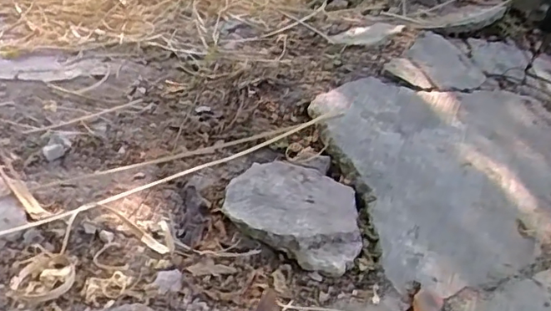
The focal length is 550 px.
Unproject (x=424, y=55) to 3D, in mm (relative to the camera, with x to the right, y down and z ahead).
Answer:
(327, -219, 1202)

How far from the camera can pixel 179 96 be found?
3.654 feet

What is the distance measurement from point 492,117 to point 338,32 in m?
0.447

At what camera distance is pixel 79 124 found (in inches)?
39.92

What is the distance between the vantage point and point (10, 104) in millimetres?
1083

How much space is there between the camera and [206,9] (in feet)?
5.129

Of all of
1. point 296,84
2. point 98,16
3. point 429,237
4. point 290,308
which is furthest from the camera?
point 98,16

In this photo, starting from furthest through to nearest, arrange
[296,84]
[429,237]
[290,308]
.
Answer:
1. [296,84]
2. [429,237]
3. [290,308]

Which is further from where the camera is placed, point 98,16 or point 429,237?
point 98,16

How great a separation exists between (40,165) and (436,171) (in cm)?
66.7

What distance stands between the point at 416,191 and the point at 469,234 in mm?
105

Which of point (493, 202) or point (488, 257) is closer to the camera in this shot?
point (488, 257)

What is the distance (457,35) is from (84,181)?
93.1 centimetres

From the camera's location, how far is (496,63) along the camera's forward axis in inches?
50.63

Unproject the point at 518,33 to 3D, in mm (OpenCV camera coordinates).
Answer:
(635, -318, 1434)

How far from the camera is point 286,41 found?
1.364 m

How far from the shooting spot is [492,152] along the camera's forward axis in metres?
1.030

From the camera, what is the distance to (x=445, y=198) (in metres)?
0.893

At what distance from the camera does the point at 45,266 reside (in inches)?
28.01

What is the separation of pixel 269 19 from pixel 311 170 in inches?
27.92

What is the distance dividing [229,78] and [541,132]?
25.75 inches

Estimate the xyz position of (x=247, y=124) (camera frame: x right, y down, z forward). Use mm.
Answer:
(-51, -56, 1002)

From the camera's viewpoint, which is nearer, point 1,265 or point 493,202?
point 1,265
